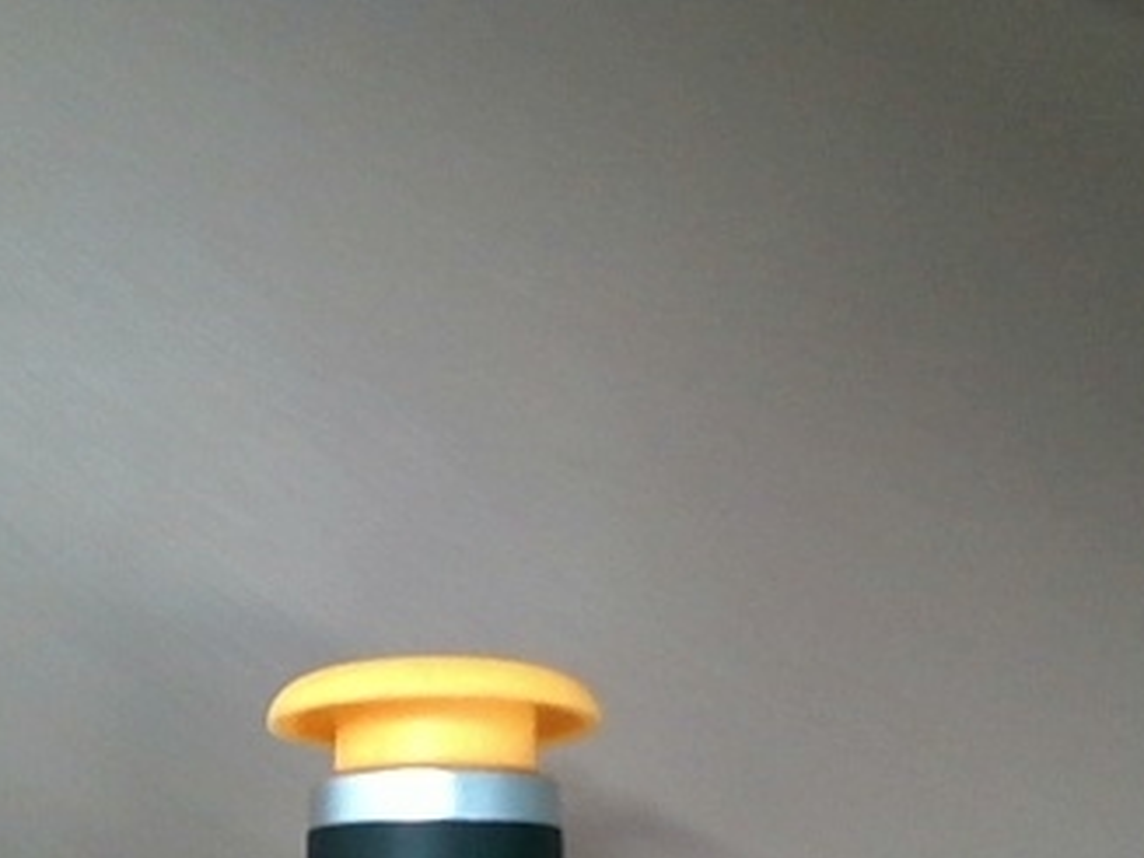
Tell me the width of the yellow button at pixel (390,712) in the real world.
1.1 cm

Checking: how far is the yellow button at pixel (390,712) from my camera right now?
14.2 cm

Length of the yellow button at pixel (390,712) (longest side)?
3.5 cm

